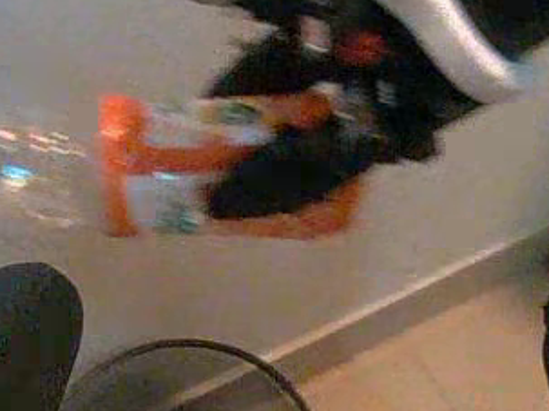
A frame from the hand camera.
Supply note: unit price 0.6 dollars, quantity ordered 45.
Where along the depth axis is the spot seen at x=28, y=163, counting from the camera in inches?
9.8 in.
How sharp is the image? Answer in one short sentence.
The image is blurry and low in detail.
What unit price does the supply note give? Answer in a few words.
0.6 dollars
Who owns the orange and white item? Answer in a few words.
The photo can't tell me.
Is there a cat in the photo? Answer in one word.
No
